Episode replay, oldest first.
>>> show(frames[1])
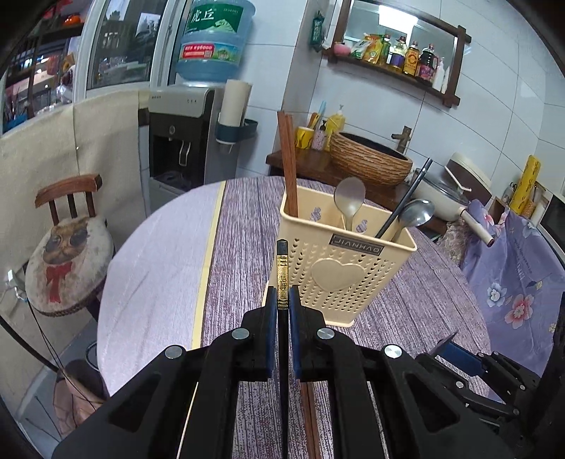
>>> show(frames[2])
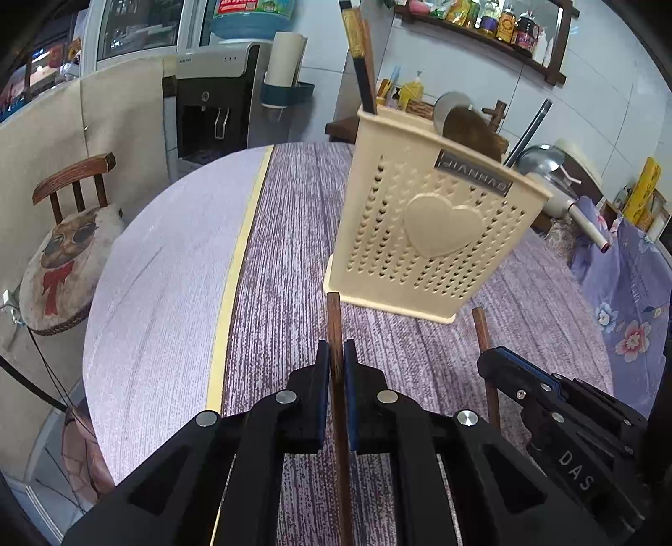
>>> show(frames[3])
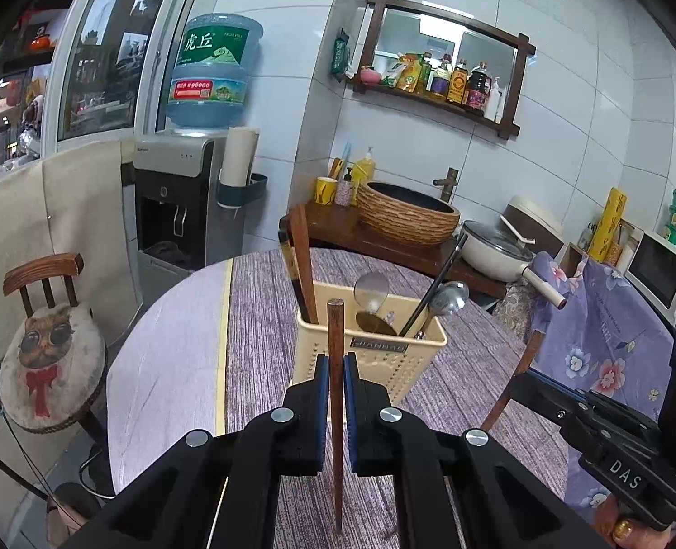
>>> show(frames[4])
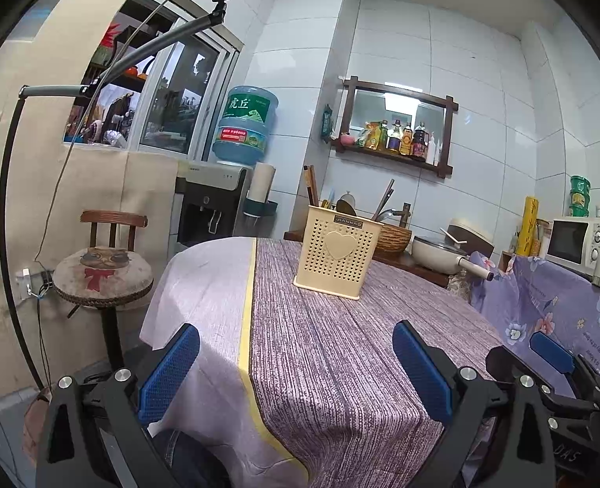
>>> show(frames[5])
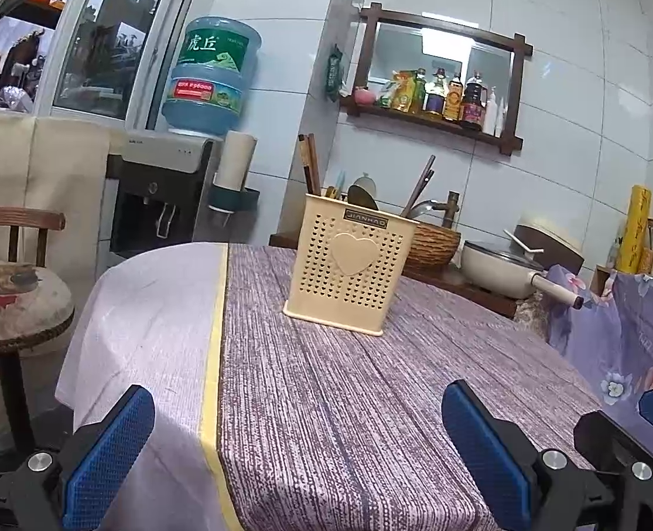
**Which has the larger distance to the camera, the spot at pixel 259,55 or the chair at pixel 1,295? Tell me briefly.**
Farther: the spot at pixel 259,55

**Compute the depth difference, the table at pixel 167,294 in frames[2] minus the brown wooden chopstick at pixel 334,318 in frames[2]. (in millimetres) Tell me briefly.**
About 56 mm.

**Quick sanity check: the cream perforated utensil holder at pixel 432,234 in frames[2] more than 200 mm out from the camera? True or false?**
False.

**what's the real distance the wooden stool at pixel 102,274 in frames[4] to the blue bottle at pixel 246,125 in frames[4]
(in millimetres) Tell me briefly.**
Looks like 834 mm.

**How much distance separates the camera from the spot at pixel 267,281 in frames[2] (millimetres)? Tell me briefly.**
Close to 223 mm.

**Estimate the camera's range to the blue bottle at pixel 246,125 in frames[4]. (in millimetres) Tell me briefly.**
I'd say 969 mm.

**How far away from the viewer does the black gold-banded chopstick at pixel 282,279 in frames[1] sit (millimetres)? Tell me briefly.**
123 mm from the camera.

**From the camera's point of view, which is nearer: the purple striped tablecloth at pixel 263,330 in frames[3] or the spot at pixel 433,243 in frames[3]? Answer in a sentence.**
It looks like the purple striped tablecloth at pixel 263,330 in frames[3] is nearer.

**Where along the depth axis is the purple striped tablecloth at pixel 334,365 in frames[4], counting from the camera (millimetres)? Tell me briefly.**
About 237 mm.

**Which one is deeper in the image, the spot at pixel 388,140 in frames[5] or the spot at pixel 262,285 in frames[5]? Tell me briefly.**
That would be the spot at pixel 388,140 in frames[5].

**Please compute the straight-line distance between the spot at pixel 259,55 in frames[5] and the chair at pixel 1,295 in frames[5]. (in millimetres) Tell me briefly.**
I get 1083 mm.

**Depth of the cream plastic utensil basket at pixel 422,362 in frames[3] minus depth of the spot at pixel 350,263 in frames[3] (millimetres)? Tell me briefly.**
Roughly -429 mm.

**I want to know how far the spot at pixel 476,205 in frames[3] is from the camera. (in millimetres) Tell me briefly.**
1120 mm from the camera.

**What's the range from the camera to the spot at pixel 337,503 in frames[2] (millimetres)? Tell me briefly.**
It's about 114 mm away.

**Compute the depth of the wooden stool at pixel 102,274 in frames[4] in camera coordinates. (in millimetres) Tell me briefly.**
Roughly 457 mm.

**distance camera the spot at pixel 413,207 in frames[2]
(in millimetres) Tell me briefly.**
Approximately 149 mm.

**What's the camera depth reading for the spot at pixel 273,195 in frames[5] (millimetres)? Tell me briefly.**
Roughly 1158 mm from the viewpoint.

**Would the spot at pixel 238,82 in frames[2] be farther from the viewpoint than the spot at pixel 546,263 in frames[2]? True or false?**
True.

